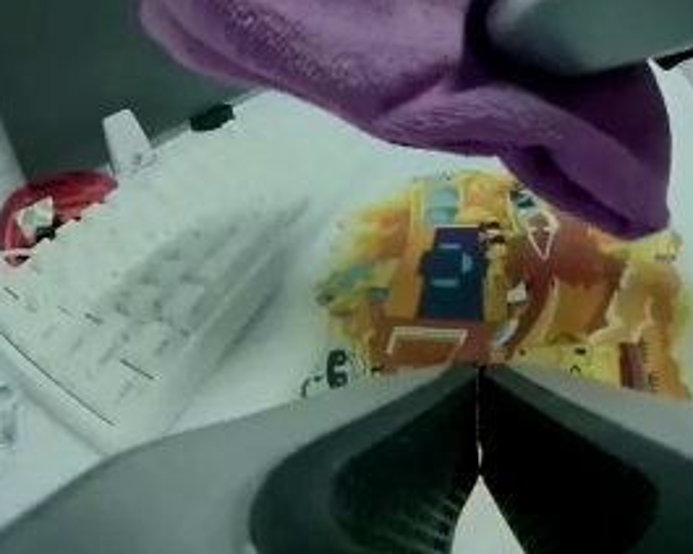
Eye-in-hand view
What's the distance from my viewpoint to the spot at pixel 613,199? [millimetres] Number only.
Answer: 87
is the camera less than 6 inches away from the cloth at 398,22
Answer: Yes.
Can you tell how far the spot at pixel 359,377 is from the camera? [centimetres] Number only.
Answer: 17.6
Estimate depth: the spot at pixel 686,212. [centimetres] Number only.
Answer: 18.8
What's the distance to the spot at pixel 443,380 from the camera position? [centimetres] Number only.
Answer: 9.0
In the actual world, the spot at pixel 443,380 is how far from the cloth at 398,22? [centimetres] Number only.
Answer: 8.6
